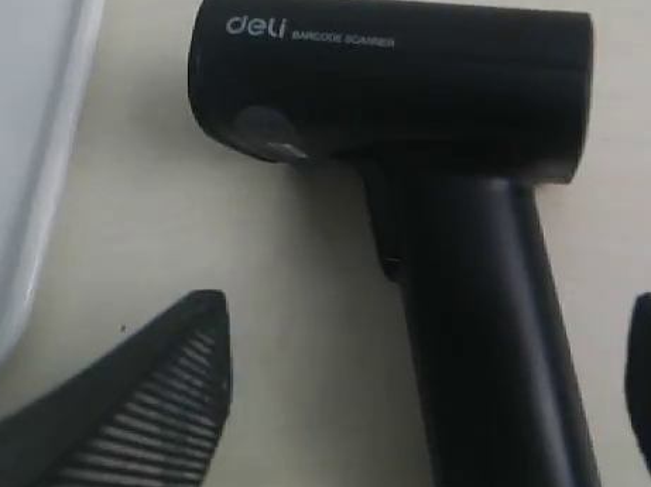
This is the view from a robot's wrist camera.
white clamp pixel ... No white clamp visible
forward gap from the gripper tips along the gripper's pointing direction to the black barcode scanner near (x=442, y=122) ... 5.7 centimeters
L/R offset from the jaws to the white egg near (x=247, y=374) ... Not in this picture
